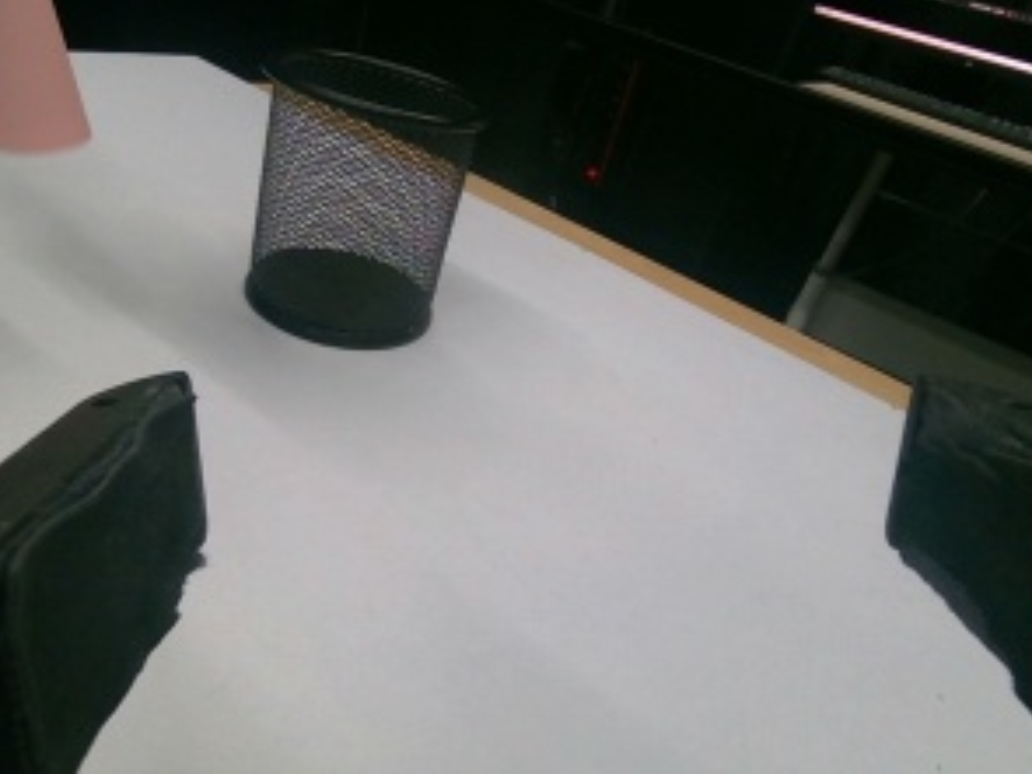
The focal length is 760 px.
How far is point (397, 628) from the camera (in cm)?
19.8
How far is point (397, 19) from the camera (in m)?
1.588
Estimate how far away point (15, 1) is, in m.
0.233
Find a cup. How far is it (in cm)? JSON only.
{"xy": [372, 124], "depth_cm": 26.6}
